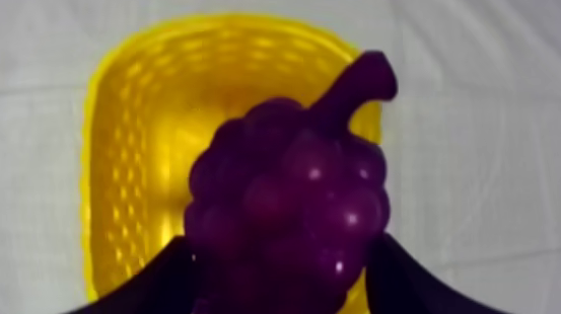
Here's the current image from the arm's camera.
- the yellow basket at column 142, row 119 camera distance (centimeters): 26.6
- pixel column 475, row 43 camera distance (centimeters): 34.5
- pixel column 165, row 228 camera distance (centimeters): 29.8
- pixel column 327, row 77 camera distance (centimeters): 25.9
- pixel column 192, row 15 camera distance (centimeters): 32.7
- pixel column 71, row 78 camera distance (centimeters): 31.3
